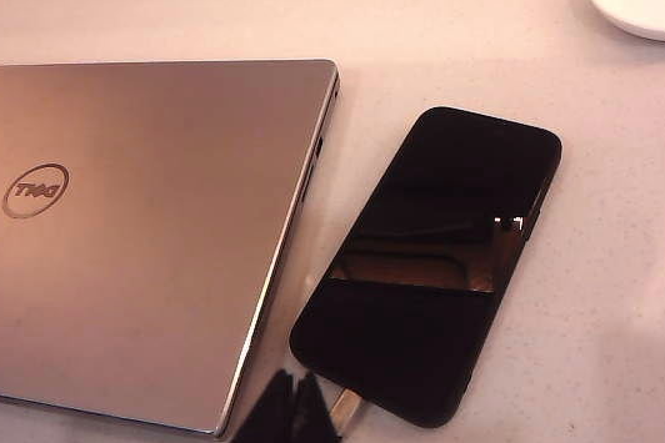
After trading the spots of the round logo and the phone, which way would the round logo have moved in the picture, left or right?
right
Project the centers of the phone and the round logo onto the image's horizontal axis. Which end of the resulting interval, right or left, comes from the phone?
right
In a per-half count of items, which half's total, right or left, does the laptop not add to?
right
